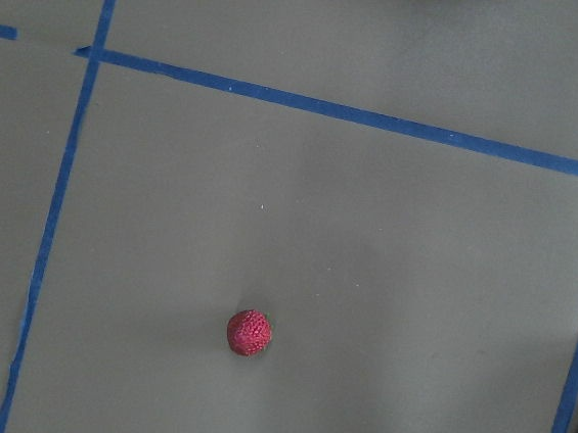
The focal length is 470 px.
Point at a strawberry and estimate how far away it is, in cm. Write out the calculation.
Pixel: (249, 327)
Edges: (241, 311), (255, 353)
Size in pixels = √((255 - 241)² + (353 - 311)²) = 44 px
Real size ≈ 3.0 cm
Depth = focal length · real size / size in pixels = 470 · 3.0 / 44 = 32.0 cm
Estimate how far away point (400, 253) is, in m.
0.331
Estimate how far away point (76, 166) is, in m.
0.363
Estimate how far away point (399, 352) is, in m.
0.332
